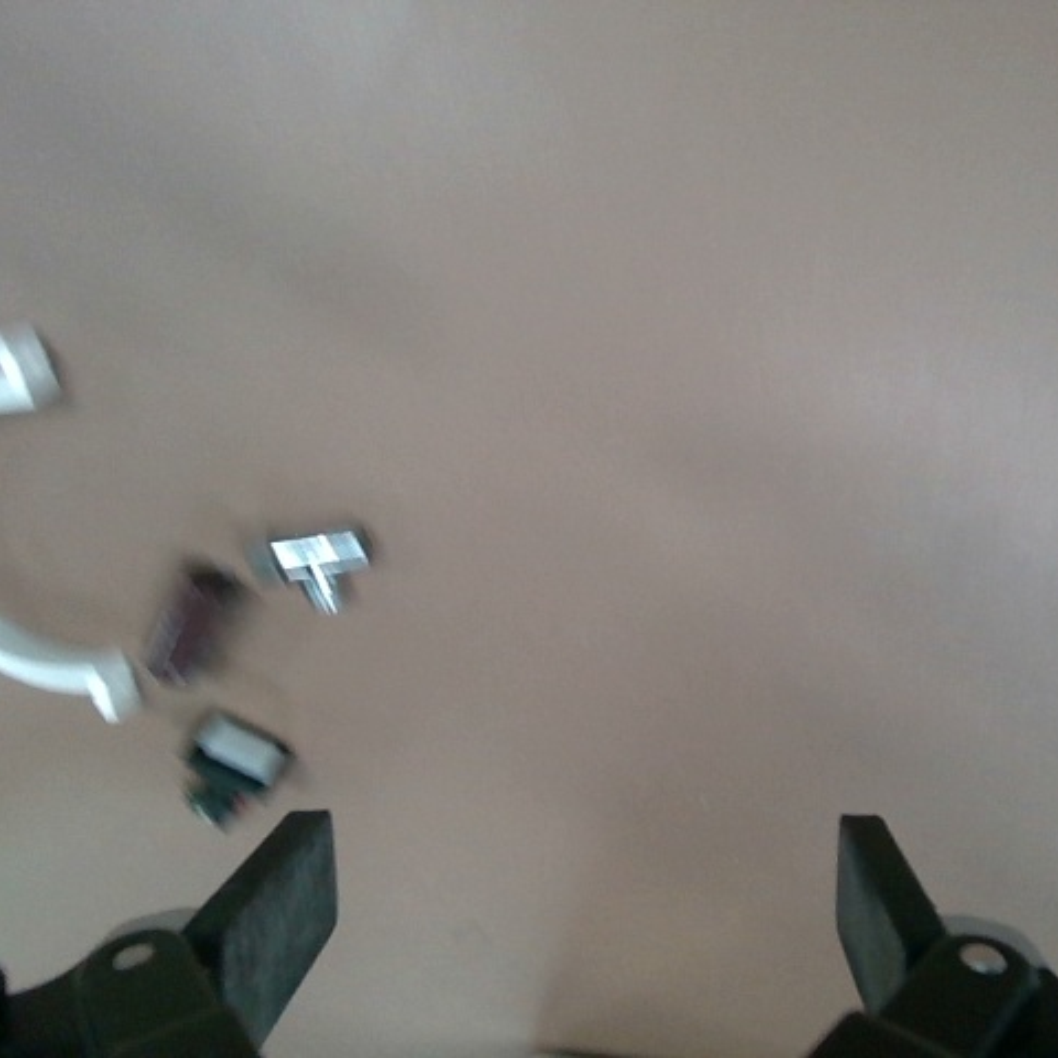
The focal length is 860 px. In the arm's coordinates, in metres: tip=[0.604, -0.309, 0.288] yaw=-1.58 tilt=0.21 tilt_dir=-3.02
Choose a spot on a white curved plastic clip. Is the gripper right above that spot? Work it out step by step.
White curved plastic clip: pixel (23, 384)
Going straight down, the gripper lands at: (602, 490)
Gap right in the image ≈ -0.272 m
Gap up in the image ≈ 0.065 m
Image right, in the arm's axes = (cos(yaw), sin(yaw)) = (cos(-1.58), sin(-1.58)) = (-0.009, -1.000)
Image up, in the arm's axes = (-sin(yaw), cos(yaw)) = (1.000, -0.009)
Move = gap right * image right + gap up * image up = -0.272 * (-0.009, -1.000) + 0.065 * (1.000, -0.009) = (0.067, 0.271) m
New position = tip + move = (0.604, -0.309) + (0.067, 0.271) = (0.671, -0.038) m
Length of the move = sqrt(0.067^2 + 0.271^2) = 0.279 m
Lined up (within 0.02 m)? 0.279 >= 0.02, so no
